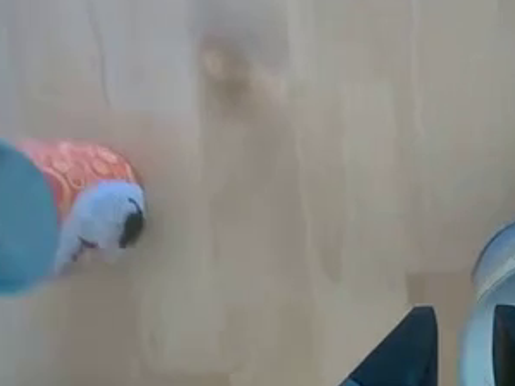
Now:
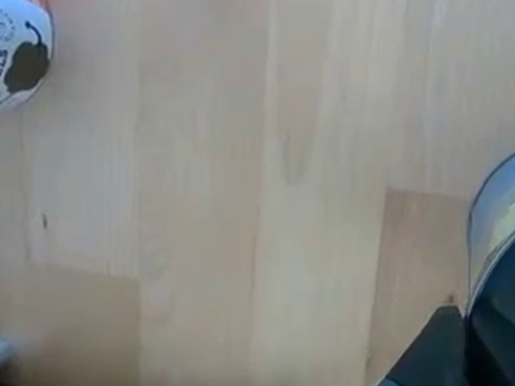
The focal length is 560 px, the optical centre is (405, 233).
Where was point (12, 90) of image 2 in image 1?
[124, 247]
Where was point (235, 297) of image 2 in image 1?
[303, 375]
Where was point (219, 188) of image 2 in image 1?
[279, 293]
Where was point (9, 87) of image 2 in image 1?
[122, 246]
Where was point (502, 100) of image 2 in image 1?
[479, 192]
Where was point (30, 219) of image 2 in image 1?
[141, 339]
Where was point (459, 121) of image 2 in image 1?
[449, 213]
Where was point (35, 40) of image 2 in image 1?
[135, 209]
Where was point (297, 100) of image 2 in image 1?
[327, 218]
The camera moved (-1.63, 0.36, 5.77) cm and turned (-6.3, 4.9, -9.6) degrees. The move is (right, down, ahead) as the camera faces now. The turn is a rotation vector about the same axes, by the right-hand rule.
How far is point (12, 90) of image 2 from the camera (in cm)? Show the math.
Same point in image 1: (124, 247)
Lens distortion: too large to triangulate
Depth by eye ≈ 19.3 cm
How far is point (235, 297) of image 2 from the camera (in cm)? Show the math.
Same point in image 1: (303, 375)
Lens distortion: small
Without the rotation = (303, 375) rotated by (6.3, -4.9, 9.6) degrees = (238, 291)
Parallax in y = 291 − 297 = -6 px, too small to triangulate
Depth by eye ≈ 21.6 cm
